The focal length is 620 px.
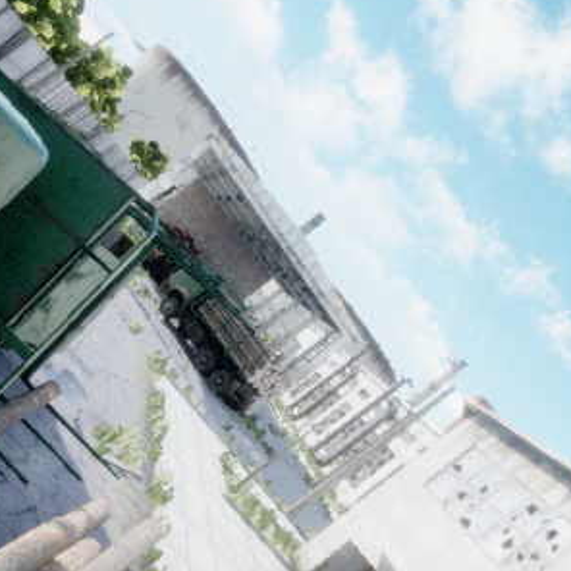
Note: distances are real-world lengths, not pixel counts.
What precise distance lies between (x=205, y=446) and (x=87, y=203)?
16.0 m

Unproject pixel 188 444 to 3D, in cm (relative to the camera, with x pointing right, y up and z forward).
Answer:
(-291, -489, 1835)

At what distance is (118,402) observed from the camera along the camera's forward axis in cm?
1506

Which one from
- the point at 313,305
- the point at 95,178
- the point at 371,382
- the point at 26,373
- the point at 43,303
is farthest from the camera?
the point at 371,382

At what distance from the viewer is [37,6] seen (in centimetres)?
4587

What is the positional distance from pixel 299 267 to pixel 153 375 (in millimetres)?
16259

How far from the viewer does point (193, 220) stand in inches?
2135

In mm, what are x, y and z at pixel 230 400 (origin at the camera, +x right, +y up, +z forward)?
(-2875, -6274, 32534)

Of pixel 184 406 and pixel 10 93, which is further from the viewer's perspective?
pixel 184 406

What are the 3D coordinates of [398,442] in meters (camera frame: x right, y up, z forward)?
(10.83, -15.21, 57.00)

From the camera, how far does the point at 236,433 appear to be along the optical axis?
1131 inches

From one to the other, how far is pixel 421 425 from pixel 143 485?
48.4m

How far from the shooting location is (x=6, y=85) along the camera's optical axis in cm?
611

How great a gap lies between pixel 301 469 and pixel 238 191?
20.8 m

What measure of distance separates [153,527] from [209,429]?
14.6 meters

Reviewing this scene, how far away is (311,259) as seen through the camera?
34.8 metres

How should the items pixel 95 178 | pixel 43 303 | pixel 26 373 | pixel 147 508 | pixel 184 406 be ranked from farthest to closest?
1. pixel 184 406
2. pixel 147 508
3. pixel 26 373
4. pixel 43 303
5. pixel 95 178

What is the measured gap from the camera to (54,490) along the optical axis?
8879 mm

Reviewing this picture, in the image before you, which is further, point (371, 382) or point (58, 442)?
point (371, 382)

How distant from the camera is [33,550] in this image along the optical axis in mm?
5389

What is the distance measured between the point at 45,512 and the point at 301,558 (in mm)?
12907

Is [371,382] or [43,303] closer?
[43,303]

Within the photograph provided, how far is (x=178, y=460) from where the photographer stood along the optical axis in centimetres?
1611
